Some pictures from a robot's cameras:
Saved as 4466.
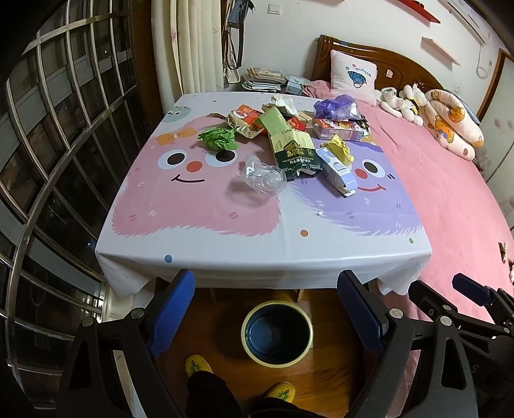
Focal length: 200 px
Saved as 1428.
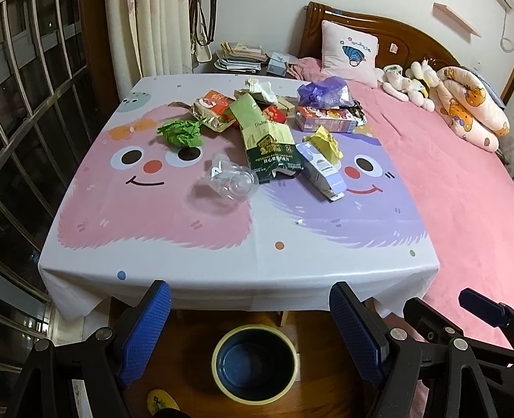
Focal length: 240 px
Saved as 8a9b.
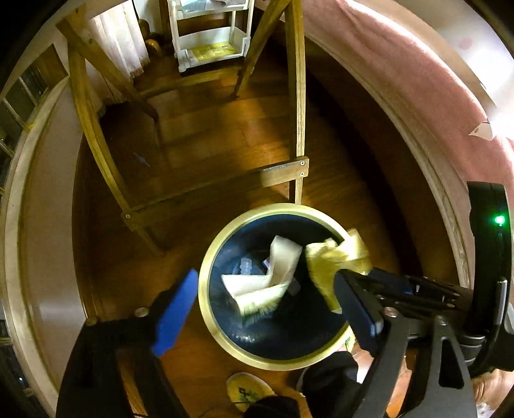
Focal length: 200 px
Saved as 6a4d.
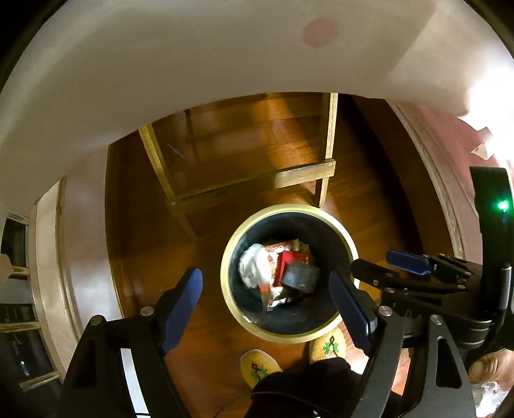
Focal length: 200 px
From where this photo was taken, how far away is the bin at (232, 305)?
approximately 29.5 centimeters
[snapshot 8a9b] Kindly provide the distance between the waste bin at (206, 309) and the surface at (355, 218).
approximately 52.9 centimeters
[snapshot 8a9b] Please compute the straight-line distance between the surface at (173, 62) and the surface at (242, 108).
approximately 60.6 centimeters
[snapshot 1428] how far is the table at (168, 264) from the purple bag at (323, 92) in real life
approximately 47.9 centimeters
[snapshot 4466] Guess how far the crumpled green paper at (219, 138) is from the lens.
approximately 37.6 centimeters
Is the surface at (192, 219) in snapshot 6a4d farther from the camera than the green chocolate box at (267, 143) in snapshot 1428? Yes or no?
yes
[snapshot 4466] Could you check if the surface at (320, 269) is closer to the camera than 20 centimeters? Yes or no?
no
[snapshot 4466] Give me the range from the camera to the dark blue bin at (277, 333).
approximately 73.5 centimeters
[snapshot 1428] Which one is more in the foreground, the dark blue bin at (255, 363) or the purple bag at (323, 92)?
the purple bag
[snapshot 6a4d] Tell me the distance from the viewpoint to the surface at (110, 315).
approximately 36.0 centimeters
